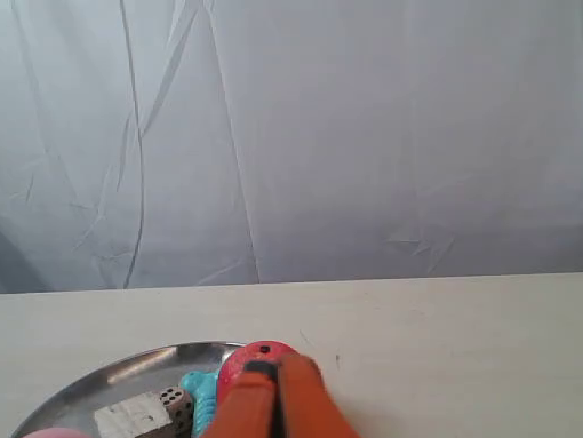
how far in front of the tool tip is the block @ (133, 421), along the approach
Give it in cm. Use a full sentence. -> The block @ (133, 421) lies ahead of the gripper tips, along the gripper axis, by 24.6 centimetres.
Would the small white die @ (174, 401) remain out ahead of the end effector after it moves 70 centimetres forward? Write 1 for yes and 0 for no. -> 0
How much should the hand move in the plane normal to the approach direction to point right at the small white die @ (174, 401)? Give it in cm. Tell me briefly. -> Move the gripper 8.3 centimetres left and 20.8 centimetres down.
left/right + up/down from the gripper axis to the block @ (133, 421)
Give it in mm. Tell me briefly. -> Shift 104 millimetres left and 191 millimetres down.
